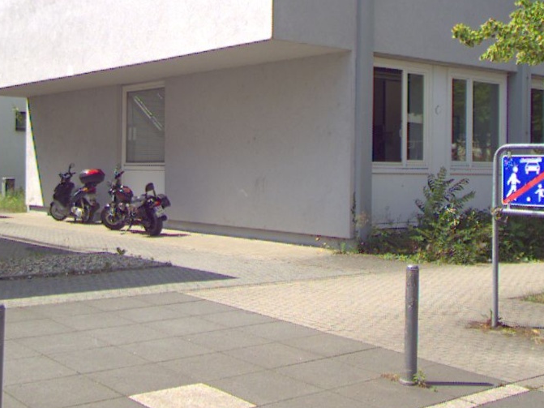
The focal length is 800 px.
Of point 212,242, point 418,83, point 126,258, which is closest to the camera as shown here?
point 126,258

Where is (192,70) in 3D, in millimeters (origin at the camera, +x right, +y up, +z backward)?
(-1625, 2569, -15920)

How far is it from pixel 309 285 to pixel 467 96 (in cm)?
887

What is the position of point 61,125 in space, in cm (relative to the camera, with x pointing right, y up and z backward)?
(-545, 193, -2003)

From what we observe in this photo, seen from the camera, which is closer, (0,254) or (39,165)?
(0,254)

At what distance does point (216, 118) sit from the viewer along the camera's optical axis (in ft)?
50.3

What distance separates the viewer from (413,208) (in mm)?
14567

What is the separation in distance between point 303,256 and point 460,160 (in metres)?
4.91

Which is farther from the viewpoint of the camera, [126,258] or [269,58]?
[269,58]

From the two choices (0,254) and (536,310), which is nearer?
(536,310)

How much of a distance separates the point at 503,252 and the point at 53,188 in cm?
1064

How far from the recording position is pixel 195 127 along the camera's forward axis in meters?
15.9

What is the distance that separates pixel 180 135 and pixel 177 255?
5.13 meters

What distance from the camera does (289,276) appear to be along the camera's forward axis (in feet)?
31.8

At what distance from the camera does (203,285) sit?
869 centimetres

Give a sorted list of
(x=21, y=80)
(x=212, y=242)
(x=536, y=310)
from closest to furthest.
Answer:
(x=536, y=310) < (x=212, y=242) < (x=21, y=80)

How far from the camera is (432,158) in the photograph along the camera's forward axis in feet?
48.8

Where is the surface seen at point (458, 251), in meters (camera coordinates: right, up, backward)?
(2.64, -0.64, -11.95)

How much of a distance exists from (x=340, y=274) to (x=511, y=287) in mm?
1901

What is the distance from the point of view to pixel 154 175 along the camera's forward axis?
17.2 metres

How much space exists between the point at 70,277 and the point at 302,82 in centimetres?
621

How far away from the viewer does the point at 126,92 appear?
59.3 ft

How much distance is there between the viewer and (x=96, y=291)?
8.17 metres
